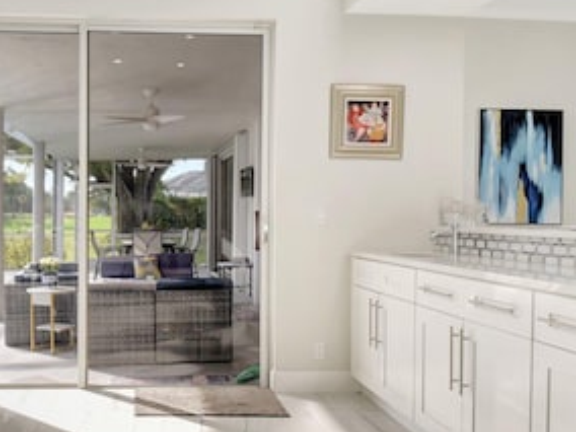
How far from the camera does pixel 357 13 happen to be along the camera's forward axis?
4.16 m

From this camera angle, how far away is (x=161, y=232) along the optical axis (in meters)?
4.45

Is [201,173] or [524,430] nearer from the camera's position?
[524,430]

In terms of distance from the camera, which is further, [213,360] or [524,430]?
[213,360]

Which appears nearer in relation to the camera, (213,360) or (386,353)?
(386,353)

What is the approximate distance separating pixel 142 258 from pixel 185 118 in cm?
108

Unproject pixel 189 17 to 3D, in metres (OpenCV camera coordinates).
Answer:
(-0.63, -1.27, 3.93)

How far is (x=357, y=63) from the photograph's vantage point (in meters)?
4.21

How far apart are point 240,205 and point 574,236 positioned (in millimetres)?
2274

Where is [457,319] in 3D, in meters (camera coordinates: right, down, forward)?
(0.72, 0.46, 2.99)

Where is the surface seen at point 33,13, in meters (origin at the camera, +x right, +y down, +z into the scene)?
(-1.59, -1.28, 3.68)

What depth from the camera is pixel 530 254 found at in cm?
337

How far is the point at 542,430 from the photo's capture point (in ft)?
7.95

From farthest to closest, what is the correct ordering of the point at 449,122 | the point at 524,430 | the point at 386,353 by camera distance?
the point at 449,122 > the point at 386,353 > the point at 524,430

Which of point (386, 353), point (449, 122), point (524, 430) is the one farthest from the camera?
point (449, 122)

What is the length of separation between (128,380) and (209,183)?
1532 mm

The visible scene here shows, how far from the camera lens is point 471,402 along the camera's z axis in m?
2.86

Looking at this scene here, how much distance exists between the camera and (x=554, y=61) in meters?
5.36

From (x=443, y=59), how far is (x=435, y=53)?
66 mm

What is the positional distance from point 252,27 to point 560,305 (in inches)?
104

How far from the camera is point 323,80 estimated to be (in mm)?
4157

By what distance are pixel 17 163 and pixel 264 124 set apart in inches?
67.2

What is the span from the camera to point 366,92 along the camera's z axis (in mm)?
4204
